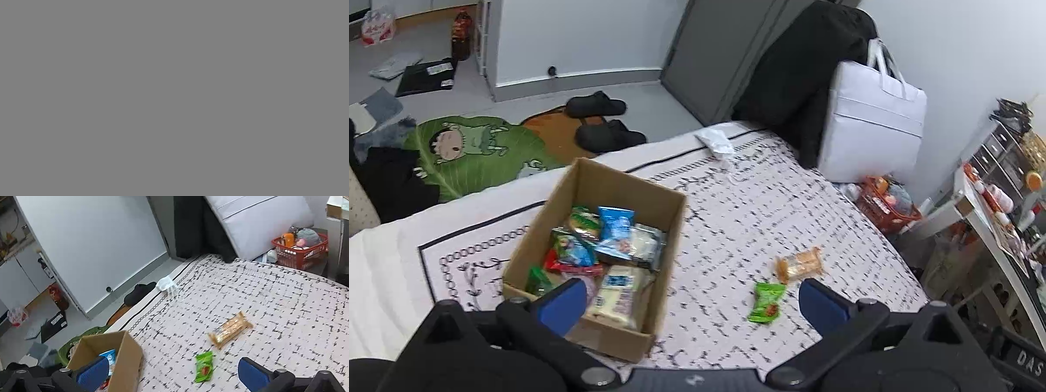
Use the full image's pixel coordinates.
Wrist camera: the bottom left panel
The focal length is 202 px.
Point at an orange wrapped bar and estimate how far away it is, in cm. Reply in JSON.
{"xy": [229, 329], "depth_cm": 42.7}
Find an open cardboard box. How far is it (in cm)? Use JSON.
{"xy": [126, 361], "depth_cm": 40.6}
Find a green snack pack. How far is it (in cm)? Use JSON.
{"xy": [204, 367], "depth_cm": 38.4}
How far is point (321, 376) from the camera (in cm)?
7.0
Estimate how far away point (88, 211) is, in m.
1.230
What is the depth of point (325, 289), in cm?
41.4
